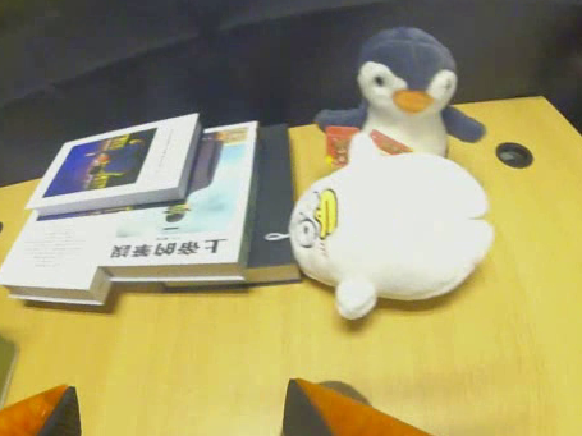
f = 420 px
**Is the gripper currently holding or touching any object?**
The gripper does not appear to be holding or touching anything.

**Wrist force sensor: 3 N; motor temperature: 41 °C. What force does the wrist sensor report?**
The wrist sensor reports a force of 3 N.

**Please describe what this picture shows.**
The picture shows a wooden desk with several books on the left, a white plush toy and a penguin plush toy on the right, a dark backdrop behind them, and orange-tipped gripper fingers at the bottom edge.

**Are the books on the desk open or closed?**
Closed.

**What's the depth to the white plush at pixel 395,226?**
37 cm

